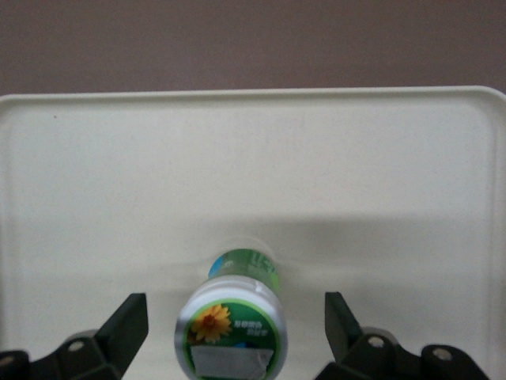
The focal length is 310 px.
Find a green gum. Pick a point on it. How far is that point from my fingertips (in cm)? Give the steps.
Where the fingertips would meet: pixel (237, 295), depth ~ 15.5 cm
Green gum: pixel (233, 324), depth ~ 14.2 cm
Ahead = object depth - fingertip depth = 14.2 - 15.5 = -1.3 cm
Right of the fingertips ~ -0.1 cm
Down from the fingertips ~ 1.0 cm
Straight-line distance = sqrt(ahead**2 + right**2 + down**2) = sqrt((-1.3)**2 + (-0.1)**2 + 1.0**2) = 1.6 cm
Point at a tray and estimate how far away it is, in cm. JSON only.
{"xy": [253, 158], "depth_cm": 22.2}
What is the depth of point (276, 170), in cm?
22.2
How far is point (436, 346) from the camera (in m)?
0.09
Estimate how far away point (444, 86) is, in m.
0.22
